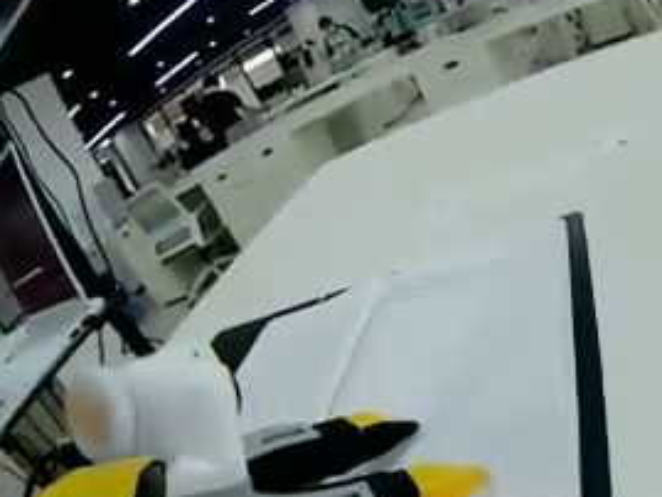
what is distance of the folder at (495, 350) to the camera
337 mm
what is distance of the spot at (572, 330) to the camera
311 mm
what is distance of the spot at (362, 170) to the camera
1052 mm
what is distance of the spot at (262, 153) to the camera
2884 mm
what is distance of the spot at (8, 244) to the camera
735 mm
